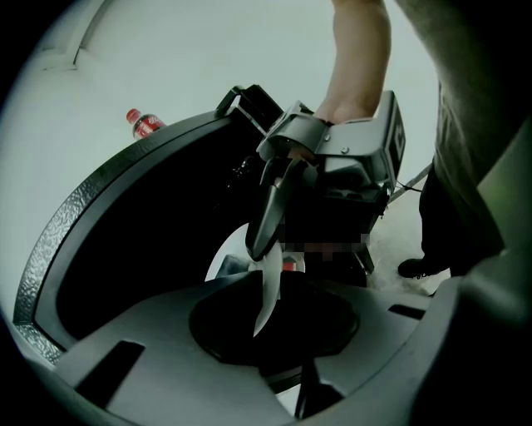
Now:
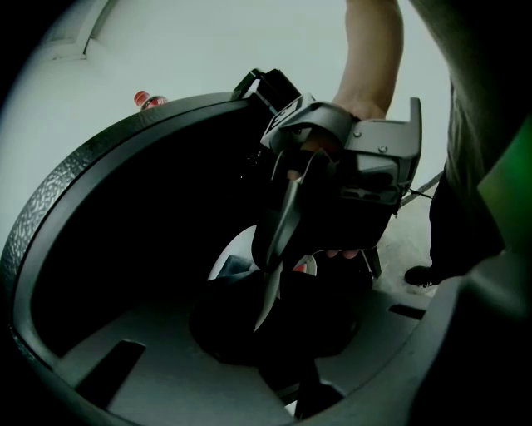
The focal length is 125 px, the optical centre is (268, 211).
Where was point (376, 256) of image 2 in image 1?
[367, 253]
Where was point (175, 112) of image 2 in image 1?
[167, 139]
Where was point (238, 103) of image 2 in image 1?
[221, 121]
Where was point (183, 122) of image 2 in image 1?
[174, 148]
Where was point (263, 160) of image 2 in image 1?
[247, 169]
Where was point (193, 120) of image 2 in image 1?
[182, 144]
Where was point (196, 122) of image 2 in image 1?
[185, 146]
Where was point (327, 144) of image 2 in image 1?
moved
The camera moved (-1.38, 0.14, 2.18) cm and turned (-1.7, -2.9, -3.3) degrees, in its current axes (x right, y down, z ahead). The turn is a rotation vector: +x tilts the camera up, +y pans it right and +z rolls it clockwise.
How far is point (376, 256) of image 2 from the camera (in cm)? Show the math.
In image 1: (367, 253)
Lens distortion: too large to triangulate
Depth by eye ≈ 44.4 cm
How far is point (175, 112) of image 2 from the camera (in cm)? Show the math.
In image 1: (167, 139)
Lens distortion: too large to triangulate
Depth by eye ≈ 6.7 cm
